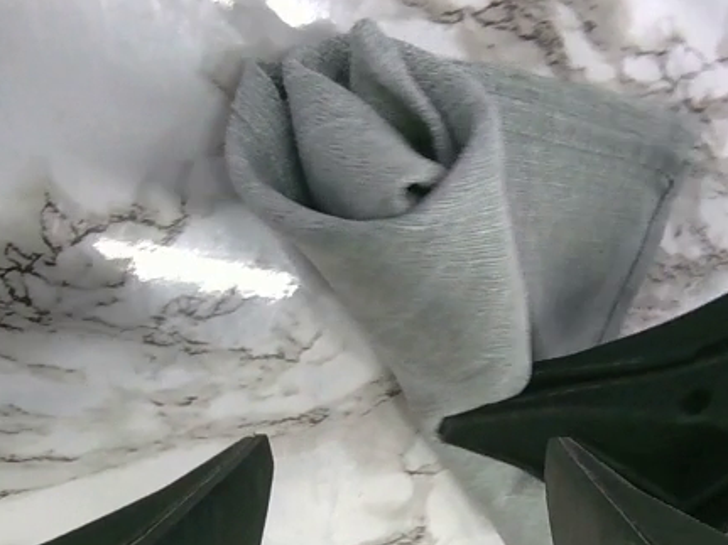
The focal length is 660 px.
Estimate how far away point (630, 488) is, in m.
0.112
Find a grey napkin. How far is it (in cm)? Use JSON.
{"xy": [477, 208], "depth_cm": 15.8}
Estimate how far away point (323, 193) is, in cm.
15.8
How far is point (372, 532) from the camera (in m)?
0.267
